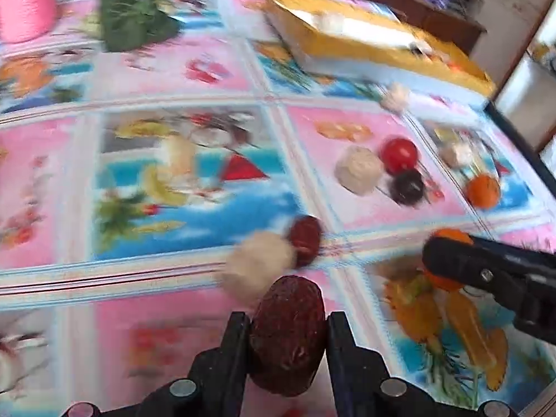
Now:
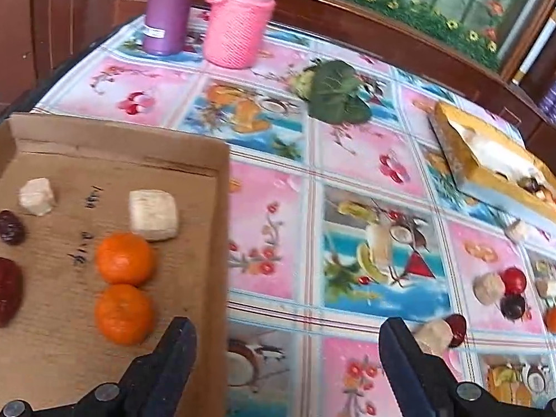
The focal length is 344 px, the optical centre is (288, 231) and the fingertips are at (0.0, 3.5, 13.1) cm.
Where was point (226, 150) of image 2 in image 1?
out of view
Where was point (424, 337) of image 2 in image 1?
[234, 265]
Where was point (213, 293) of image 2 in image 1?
out of view
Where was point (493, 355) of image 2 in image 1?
[390, 261]
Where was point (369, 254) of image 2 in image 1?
[160, 174]
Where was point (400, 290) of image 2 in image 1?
[211, 207]
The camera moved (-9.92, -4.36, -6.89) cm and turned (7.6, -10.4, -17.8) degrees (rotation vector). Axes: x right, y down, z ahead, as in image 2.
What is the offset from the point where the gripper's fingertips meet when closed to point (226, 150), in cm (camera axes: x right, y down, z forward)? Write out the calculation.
Same point in image 1: out of view, so can't triangulate
Depth ≈ 25.7 cm
Right of the camera ≈ -4.7 cm
Down from the camera ≈ -6.3 cm
Offset = (right, down, depth) - fingertips = (-4.7, -6.3, 25.7) - (0.0, 3.5, 13.1) = (-4.7, -9.8, 12.6) cm
Is that point where the fingertips would close? no
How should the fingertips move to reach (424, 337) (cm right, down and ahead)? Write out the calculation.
Same point in image 1: (234, 265)
Lens distortion: too large to triangulate
Depth ≈ 21.8 cm
Right of the camera ≈ 9.5 cm
Down from the camera ≈ 7.4 cm
Offset = (right, down, depth) - fingertips = (9.5, 7.4, 21.8) - (0.0, 3.5, 13.1) = (9.5, 3.9, 8.7) cm
Is that point where the fingertips would close? no
